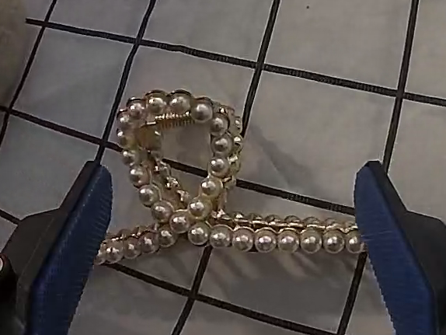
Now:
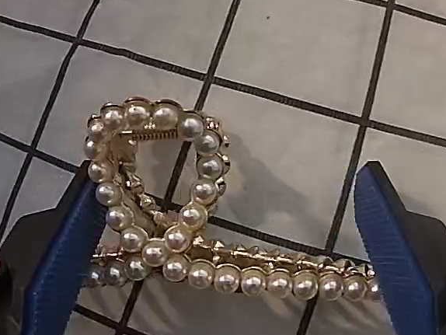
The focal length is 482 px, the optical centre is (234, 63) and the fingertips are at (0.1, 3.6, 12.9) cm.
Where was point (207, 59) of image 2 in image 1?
[256, 48]
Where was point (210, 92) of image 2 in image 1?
[262, 78]
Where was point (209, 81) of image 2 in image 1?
[259, 68]
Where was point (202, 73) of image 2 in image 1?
[252, 61]
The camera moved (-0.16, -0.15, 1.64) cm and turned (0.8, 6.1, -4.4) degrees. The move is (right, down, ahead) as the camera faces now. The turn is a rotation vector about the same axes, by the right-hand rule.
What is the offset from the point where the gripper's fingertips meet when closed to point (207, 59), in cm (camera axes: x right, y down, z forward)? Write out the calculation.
Match in image 1: (256, 48)
Lens distortion: small
Without the rotation = (256, 48) rotated by (-0.8, -6.1, 4.4) degrees = (206, 54)
Parallax in y = 54 - 59 = -5 px, too small to triangulate
Estimated depth: about 14.0 cm
Right of the camera = (x - centre x) * depth / focal length = (207 - 234) * 14.0 / 482 = -0.8 cm
Down from the camera = (y - centre y) * depth / focal length = (59 - 63) * 14.0 / 482 = -0.1 cm
Offset = (right, down, depth) - fingertips = (-0.8, -0.1, 14.0) - (0.1, 3.6, 12.9) = (-0.9, -3.7, 1.1) cm
Between the fingers? no
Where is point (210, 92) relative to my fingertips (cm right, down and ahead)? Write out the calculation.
Match in image 1: (262, 78)
Lens distortion: small
Without the rotation = (262, 78) rotated by (-0.8, -6.1, 4.4) degrees = (209, 85)
Parallax in y = 85 - 92 = -7 px, too small to triangulate
Estimated depth: about 13.7 cm
Right of the camera = (x - centre x) * depth / focal length = (210 - 234) * 13.7 / 482 = -0.7 cm
Down from the camera = (y - centre y) * depth / focal length = (92 - 63) * 13.7 / 482 = 0.8 cm
Offset = (right, down, depth) - fingertips = (-0.7, 0.8, 13.7) - (0.1, 3.6, 12.9) = (-0.8, -2.8, 0.8) cm
Between the fingers? no
